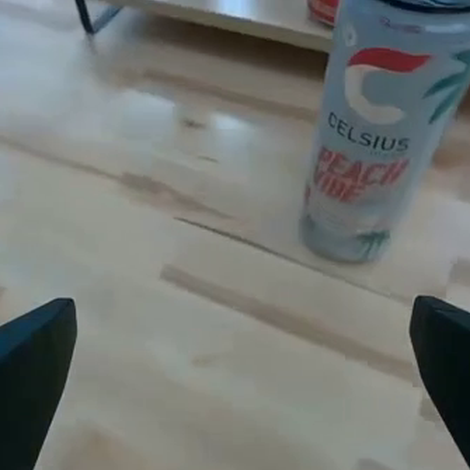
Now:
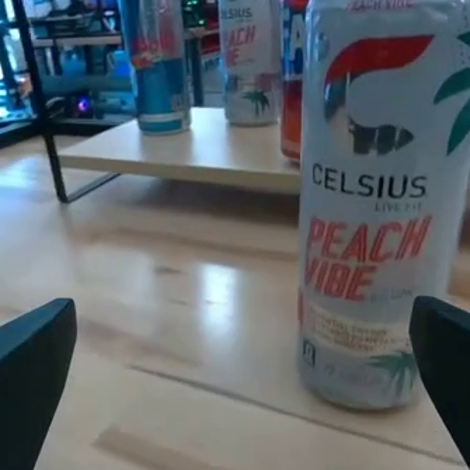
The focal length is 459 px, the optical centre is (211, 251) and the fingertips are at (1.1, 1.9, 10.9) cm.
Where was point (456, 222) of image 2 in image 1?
[428, 158]
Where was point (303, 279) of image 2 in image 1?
[312, 177]
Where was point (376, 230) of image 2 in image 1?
[368, 166]
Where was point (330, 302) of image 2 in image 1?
[329, 200]
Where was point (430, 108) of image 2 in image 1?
[420, 100]
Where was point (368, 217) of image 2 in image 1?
[364, 157]
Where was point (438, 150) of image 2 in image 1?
[422, 123]
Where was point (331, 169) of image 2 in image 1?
[343, 122]
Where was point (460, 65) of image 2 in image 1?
[449, 73]
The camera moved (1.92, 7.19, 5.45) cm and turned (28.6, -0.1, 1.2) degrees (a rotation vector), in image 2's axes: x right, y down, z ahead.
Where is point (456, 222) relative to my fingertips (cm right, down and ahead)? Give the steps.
Same point in image 1: (428, 158)
Lens distortion: small
Without the rotation = (428, 158) rotated by (-28.6, 0.1, -1.2) degrees = (434, 388)
Shift in y = 388 − 222 = 166 px
Pixels from centre = 388 − 251 = 137 px
Depth = (focal length × move down − pixels from centre × move ahead) ÷ shift = (459 × 7.19 − 137 × 5.45) ÷ 166 = (3300.21 − 746.65) ÷ 166 = 2553.56 ÷ 166 = 15.4 cm
Right of the camera = (x − centre x) × depth ÷ focal length = (456 − 211) × 15.4 ÷ 459 = 8.2 cm
Down from the camera = (y − centre y) × depth ÷ focal length = (222 − 251) × 15.4 ÷ 459 = -1.0 cm
From the fingertips = (right, down, depth) − fingertips = (8.2, -1.0, 15.4) − (1.1, 1.9, 10.9) = (7.1, -2.9, 4.5) cm
Between the fingers? no
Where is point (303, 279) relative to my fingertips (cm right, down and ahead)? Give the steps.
Same point in image 1: (312, 177)
Lens distortion: small
Without the rotation = (312, 177) rotated by (-28.6, 0.1, -1.2) degrees = (318, 411)
Shift in y = 411 − 279 = 132 px
Pixels from centre = 411 − 251 = 160 px
Depth = (focal length × move down − pixels from centre × move ahead) ÷ shift = (459 × 7.19 − 160 × 5.45) ÷ 132 = (3300.21 − 872) ÷ 132 = 2428.21 ÷ 132 = 18.4 cm
Right of the camera = (x − centre x) × depth ÷ focal length = (303 − 211) × 18.4 ÷ 459 = 3.7 cm
Down from the camera = (y − centre y) × depth ÷ focal length = (279 − 251) × 18.4 ÷ 459 = 1.1 cm
From the fingertips = (right, down, depth) − fingertips = (3.7, 1.1, 18.4) − (1.1, 1.9, 10.9) = (2.6, -0.8, 7.5) cm
Between the fingers? no
